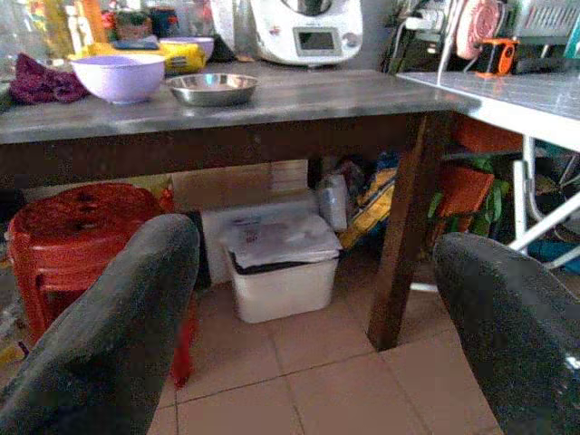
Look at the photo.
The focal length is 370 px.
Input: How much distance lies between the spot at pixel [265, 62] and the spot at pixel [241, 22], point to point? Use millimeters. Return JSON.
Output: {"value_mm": 191}
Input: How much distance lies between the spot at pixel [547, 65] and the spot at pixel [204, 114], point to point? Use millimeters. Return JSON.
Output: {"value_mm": 964}
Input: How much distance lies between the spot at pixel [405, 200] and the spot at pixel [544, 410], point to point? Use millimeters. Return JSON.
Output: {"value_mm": 761}
